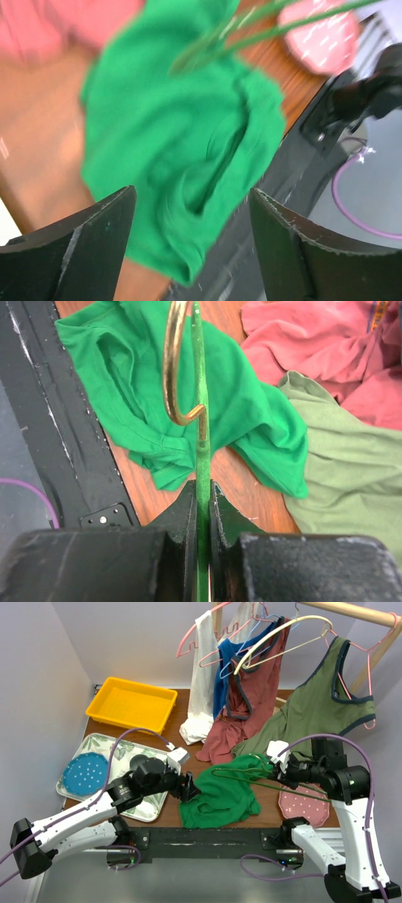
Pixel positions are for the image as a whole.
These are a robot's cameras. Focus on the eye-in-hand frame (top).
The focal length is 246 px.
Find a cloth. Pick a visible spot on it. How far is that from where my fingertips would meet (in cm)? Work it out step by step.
Where the fingertips would meet: pixel (191, 192), depth ≈ 14.8 cm
Cloth: pixel (176, 131), depth ≈ 28.0 cm
Forward = object depth - fingertip depth = 28.0 - 14.8 = 13.2 cm
Right of the fingertips ≈ -2.5 cm
Down from the fingertips ≈ -4.8 cm
Total distance = √(forward² + right² + down²) = √(13.2² + (-2.5)² + (-4.8)²) = 14.3 cm
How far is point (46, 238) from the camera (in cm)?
7.3
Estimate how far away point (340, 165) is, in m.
0.43
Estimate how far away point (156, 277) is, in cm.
27.8
